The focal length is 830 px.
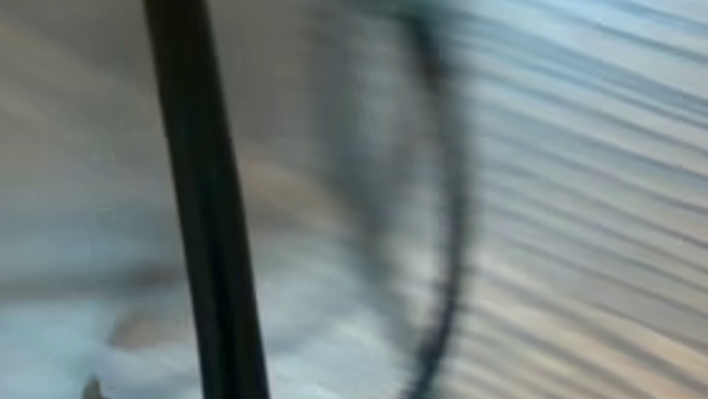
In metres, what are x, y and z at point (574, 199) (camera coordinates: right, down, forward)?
(0.050, 0.000, 0.194)

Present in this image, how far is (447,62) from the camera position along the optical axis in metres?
0.182

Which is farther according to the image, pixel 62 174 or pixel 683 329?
pixel 683 329

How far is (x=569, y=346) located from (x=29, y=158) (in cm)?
13.8

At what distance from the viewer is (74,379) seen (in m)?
0.208

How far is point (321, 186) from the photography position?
0.191m

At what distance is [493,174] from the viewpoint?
19.1cm

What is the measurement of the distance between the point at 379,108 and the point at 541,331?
0.070m

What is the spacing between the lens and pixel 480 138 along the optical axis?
188 mm

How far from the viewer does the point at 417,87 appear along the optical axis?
7.21 inches

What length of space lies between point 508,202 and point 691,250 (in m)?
0.045

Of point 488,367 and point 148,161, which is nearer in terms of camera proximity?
point 148,161

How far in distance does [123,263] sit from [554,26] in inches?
4.38

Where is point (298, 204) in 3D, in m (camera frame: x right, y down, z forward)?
(-0.013, 0.001, 0.192)

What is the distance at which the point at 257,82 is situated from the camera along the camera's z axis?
0.182 metres

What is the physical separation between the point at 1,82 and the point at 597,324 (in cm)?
15.1

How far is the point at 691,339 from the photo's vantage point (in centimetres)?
20.9

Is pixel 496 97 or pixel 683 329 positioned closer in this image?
pixel 496 97

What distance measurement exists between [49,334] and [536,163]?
0.414ft

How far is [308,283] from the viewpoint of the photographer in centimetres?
20.0

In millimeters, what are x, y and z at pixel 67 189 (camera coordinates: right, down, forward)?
(-67, -2, 189)
